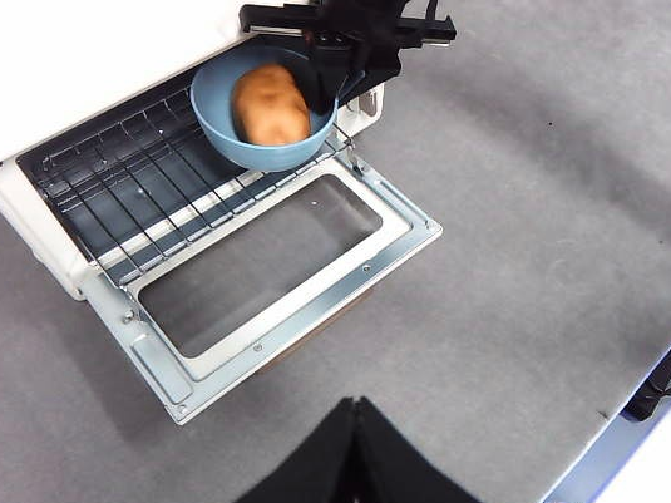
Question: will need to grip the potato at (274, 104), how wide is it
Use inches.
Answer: 2.3 inches or so.

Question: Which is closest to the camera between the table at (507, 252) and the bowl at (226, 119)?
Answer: The bowl is nearer the lens.

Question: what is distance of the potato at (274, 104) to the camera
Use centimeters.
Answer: Somewhere near 46.7 centimeters.

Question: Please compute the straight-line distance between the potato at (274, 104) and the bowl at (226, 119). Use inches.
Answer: It's about 2.1 inches.

